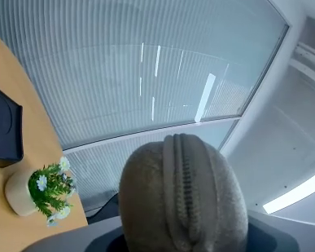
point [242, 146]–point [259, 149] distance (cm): 51
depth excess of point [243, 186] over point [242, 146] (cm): 42
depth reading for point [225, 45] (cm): 66
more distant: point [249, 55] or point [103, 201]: point [103, 201]
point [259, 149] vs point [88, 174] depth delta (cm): 98
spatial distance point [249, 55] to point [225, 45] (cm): 28
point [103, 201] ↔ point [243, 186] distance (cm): 308
